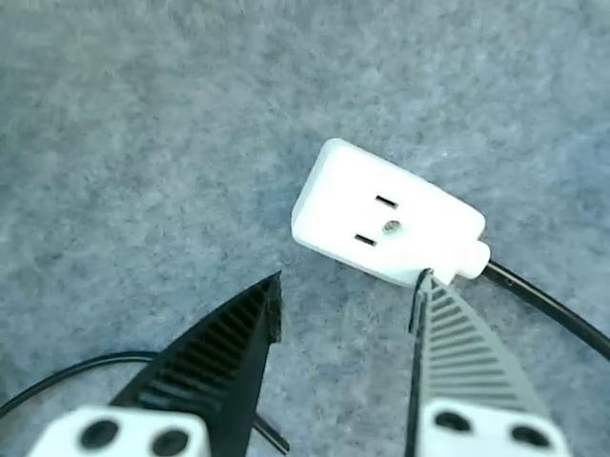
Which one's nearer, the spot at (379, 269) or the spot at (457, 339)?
the spot at (457, 339)
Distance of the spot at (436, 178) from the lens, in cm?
12.1 cm
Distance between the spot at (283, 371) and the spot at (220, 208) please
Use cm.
5.7 cm
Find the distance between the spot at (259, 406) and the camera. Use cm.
14.5 cm
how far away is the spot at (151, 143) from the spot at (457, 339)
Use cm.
9.9 cm
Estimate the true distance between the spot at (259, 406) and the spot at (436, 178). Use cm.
9.3 cm
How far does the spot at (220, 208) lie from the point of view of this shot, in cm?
13.0 cm
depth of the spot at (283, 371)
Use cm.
14.1 cm
